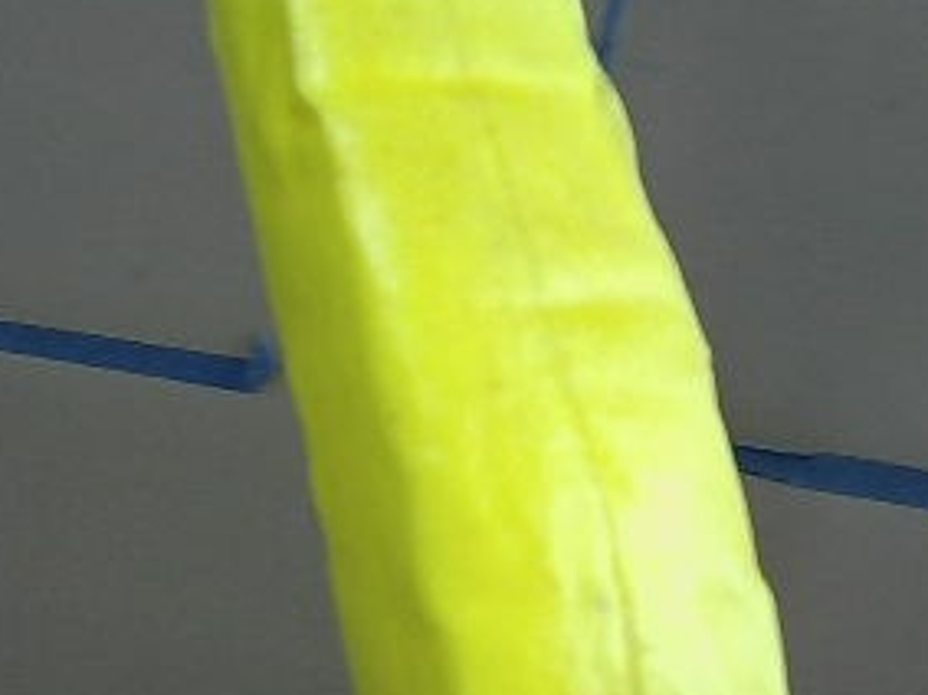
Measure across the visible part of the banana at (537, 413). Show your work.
Actual size ≈ 4.0 cm
Opposite edges: (309, 459), (708, 380)
Apparent size = √((708 − 309)² + (459 − 380)²) = 407 px
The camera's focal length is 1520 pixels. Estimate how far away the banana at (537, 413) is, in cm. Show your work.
Depth = focal length × actual size ÷ apparent size = 1520 × 4.0 ÷ 407 = 14.9 cm
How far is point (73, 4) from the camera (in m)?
0.517
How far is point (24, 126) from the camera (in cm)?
51.4
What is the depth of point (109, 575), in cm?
46.4
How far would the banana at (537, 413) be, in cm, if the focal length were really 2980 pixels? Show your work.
Depth = focal length × actual size ÷ apparent size = 2980 × 4.0 ÷ 407 = 29.3 cm
